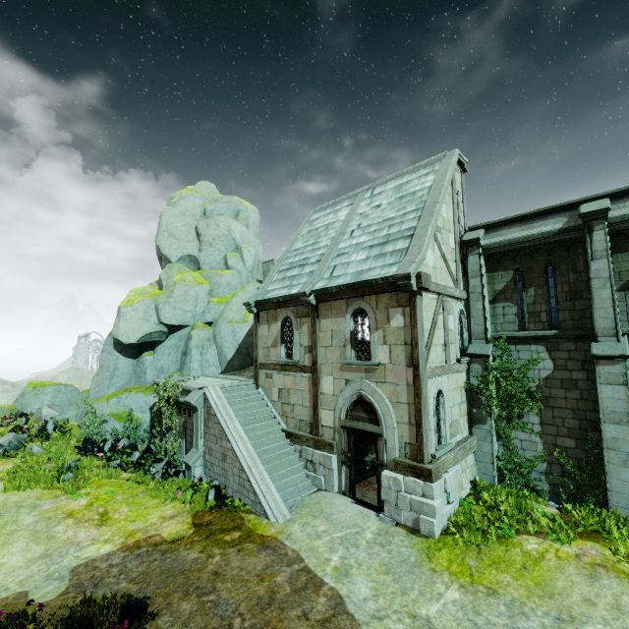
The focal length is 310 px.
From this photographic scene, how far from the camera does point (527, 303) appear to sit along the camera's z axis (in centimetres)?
1173

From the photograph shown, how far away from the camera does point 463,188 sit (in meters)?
13.9

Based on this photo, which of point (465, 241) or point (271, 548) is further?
point (465, 241)

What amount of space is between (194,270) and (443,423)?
797 inches

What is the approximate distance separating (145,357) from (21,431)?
6577 mm

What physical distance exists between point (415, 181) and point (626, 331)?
9.05 metres

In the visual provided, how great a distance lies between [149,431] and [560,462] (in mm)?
19903

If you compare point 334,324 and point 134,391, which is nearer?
point 334,324

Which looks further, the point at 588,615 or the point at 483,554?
the point at 483,554

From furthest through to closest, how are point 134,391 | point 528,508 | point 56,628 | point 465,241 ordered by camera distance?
point 134,391
point 465,241
point 528,508
point 56,628

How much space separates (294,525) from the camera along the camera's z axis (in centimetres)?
970

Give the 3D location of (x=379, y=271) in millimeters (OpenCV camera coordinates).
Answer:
(2203, -1441, 10602)

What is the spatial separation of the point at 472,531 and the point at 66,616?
945 centimetres

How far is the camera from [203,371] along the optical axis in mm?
19359

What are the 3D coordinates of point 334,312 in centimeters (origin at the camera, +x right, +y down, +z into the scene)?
(77, -9, 1203)

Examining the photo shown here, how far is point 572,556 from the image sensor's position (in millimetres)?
7598

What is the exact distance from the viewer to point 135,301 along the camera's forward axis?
19.6 m

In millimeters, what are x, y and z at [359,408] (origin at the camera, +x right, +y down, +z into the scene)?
(1570, 3294, 11039)

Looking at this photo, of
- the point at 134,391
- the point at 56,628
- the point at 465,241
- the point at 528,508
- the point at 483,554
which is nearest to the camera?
the point at 56,628

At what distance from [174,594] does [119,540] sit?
3.24 m

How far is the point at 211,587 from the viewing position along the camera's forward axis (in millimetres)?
7293

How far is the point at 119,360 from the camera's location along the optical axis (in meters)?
19.5

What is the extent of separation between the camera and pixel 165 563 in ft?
26.7
